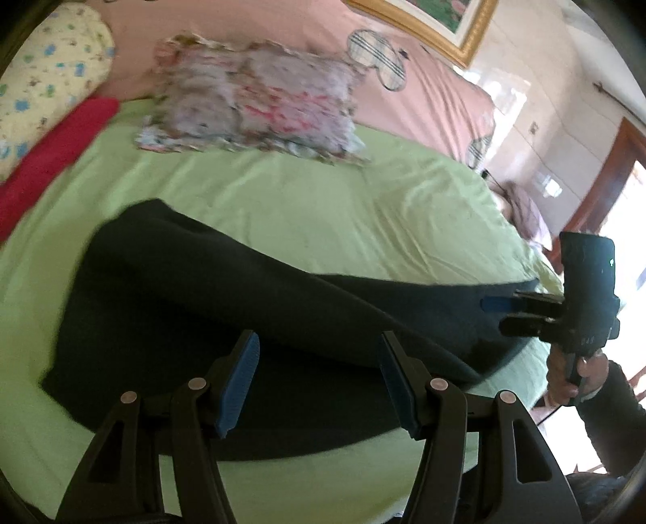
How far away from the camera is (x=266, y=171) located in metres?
0.368

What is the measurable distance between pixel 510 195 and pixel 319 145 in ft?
5.054

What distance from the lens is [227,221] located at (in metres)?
0.275

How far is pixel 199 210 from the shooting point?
26.9 centimetres

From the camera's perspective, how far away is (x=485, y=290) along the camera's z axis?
0.315 m

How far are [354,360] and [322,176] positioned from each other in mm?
331

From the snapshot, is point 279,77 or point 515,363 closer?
point 515,363

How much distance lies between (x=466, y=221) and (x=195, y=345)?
0.581 meters

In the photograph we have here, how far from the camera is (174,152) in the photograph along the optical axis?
1.071ft

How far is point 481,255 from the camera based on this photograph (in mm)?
424

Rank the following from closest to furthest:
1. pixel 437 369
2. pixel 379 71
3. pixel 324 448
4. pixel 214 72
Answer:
pixel 324 448 → pixel 437 369 → pixel 214 72 → pixel 379 71

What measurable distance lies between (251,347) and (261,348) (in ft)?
0.282

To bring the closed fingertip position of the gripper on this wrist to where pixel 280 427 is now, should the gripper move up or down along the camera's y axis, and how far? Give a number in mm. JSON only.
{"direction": "down", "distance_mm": 75}

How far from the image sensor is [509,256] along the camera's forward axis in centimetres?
48.3

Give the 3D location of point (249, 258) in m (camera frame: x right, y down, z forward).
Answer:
(-0.055, -0.010, 0.195)

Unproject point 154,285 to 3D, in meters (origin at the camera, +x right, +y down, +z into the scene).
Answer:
(-0.127, 0.011, 0.163)

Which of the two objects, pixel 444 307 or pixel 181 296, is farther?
pixel 444 307

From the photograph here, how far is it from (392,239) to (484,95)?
2.928ft

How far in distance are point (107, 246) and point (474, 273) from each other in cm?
50.1

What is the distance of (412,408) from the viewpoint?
0.067 meters

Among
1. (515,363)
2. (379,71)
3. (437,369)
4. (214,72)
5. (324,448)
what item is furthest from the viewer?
(379,71)

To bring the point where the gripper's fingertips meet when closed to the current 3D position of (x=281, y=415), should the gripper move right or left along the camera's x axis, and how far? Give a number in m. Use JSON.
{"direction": "left", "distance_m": 0.026}

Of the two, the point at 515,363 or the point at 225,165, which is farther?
the point at 225,165

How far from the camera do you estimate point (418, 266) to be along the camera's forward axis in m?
0.344

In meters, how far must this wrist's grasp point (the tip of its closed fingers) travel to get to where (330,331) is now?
0.058

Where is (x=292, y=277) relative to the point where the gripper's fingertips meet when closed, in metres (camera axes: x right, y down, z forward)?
(-0.020, -0.029, 0.068)

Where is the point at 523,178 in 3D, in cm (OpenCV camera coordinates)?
(145.3, -65.6, 122.3)
